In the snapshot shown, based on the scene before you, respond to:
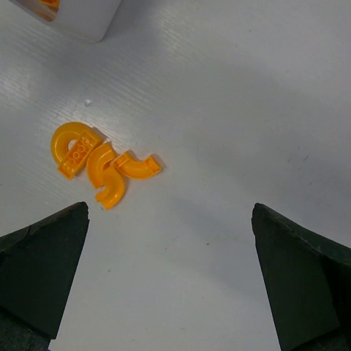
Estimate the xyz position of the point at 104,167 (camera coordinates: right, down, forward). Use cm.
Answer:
(-6.4, -0.8, 25.9)

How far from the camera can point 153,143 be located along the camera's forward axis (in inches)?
10.02

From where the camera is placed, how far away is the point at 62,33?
9.40 inches

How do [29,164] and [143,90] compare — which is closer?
[143,90]

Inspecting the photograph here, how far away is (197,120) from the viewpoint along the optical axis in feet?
0.802

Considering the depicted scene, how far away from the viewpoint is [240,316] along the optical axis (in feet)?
0.956

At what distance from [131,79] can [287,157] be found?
148 millimetres

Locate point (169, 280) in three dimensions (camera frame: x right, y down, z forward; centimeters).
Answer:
(-0.6, 10.6, 29.0)

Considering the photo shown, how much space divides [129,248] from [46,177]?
10.6 centimetres

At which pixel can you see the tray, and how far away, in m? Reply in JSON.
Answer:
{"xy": [74, 18], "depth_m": 0.175}

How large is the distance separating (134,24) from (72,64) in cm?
6.3

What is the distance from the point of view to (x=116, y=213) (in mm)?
277

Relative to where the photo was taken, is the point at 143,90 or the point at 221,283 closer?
the point at 143,90

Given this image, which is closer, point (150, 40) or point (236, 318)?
point (150, 40)

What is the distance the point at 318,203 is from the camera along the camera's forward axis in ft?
0.822

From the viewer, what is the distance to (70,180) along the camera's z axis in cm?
27.4

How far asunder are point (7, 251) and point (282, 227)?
92 millimetres

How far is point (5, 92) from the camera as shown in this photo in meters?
0.259
